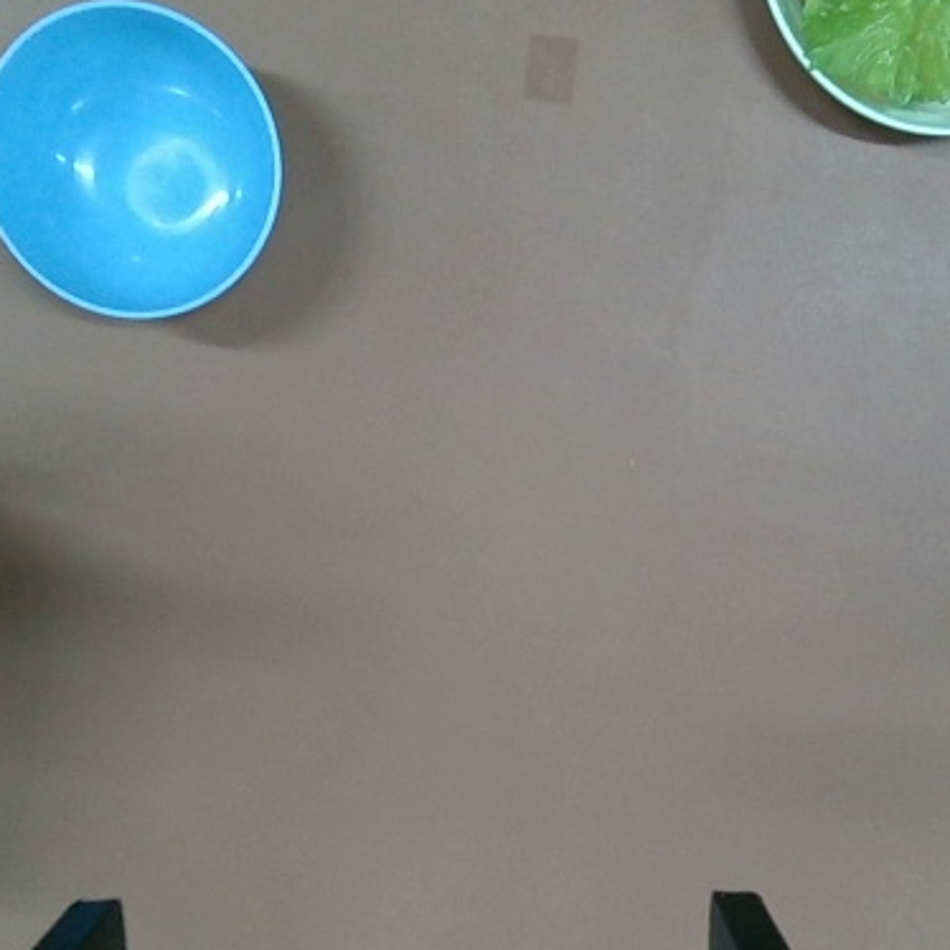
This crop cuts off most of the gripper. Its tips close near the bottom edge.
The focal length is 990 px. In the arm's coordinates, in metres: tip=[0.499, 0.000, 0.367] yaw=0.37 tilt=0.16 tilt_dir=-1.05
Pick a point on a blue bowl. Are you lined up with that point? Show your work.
Blue bowl: at (125, 130)
Spot straight below the gripper: (448, 490)
Gap right in the image ≈ -0.151 m
Gap up in the image ≈ 0.183 m
Image right, in the arm's axes = (cos(yaw), sin(yaw)) = (cos(0.37), sin(0.37)) = (0.932, 0.362)
Image up, in the arm's axes = (-sin(yaw), cos(yaw)) = (-0.362, 0.932)
Move = gap right × image right + gap up × image up = -0.151 × (0.932, 0.362) + 0.183 × (-0.362, 0.932) = (-0.207, 0.116) m
Target = tip + move = (0.499, 0.000) + (-0.207, 0.116) = (0.292, 0.116) m
Length of the move = √((-0.207)² + 0.116²) = 0.237 m
Lined up (within 0.02 m)? 0.237 ≥ 0.02, so no
